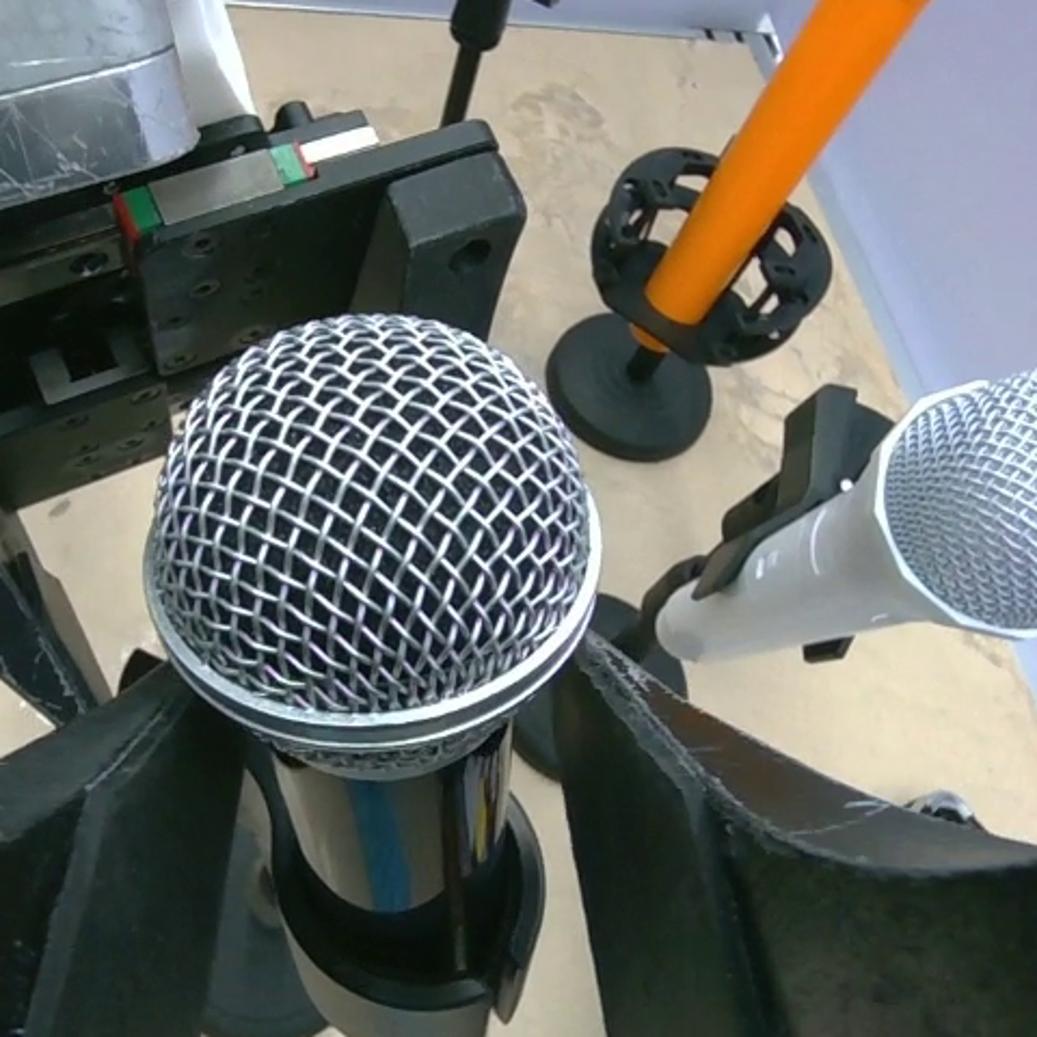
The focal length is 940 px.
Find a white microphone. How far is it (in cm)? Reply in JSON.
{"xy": [1020, 508], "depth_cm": 15.8}
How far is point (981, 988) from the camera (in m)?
0.039
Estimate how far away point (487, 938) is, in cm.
15.9
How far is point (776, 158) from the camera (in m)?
0.379
